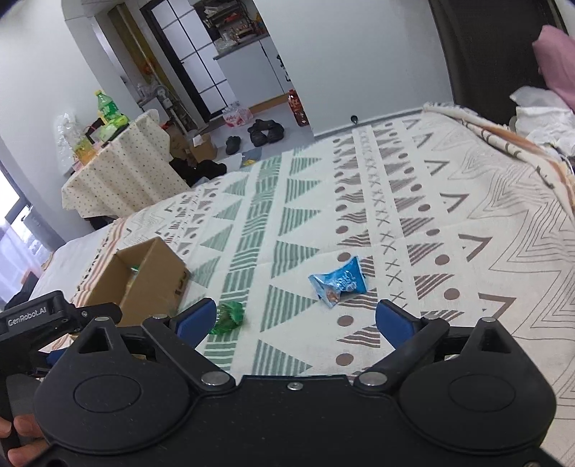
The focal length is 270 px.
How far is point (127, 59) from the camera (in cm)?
225.2
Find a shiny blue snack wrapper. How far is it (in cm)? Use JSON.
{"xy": [340, 284], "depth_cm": 28.7}
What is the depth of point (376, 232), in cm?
34.8
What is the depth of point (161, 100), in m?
2.589
